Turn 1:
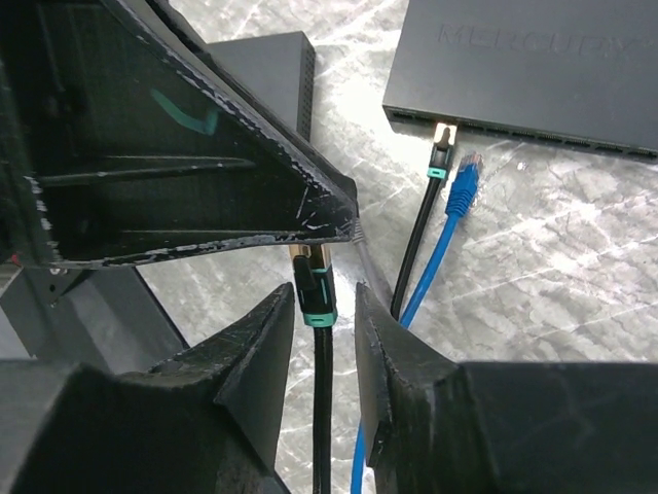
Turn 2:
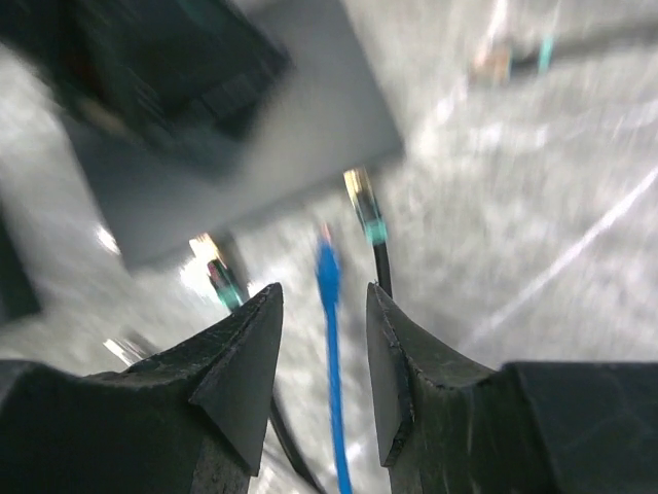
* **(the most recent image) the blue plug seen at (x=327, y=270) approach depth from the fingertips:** 2.2 in
